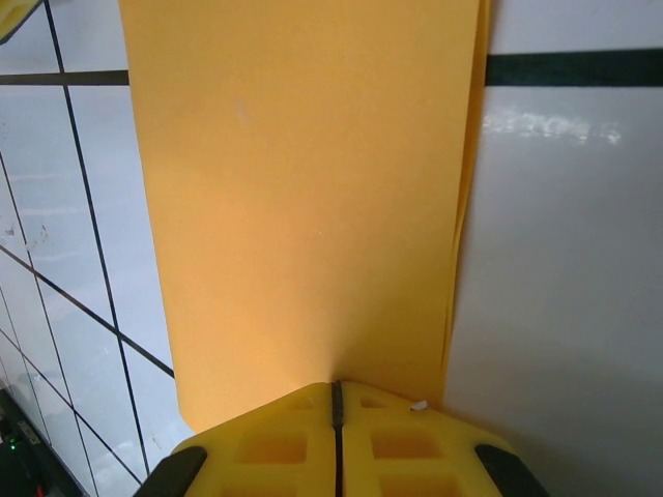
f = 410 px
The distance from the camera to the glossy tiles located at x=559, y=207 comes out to 5.5 cm.
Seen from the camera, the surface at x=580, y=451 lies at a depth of 6.3 cm.
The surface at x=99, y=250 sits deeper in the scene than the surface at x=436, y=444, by 9.4 cm.
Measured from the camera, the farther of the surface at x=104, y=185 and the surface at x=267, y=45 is the surface at x=104, y=185.
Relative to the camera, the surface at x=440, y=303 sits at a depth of 7.0 cm.
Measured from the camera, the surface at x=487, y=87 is 5.6 cm away.
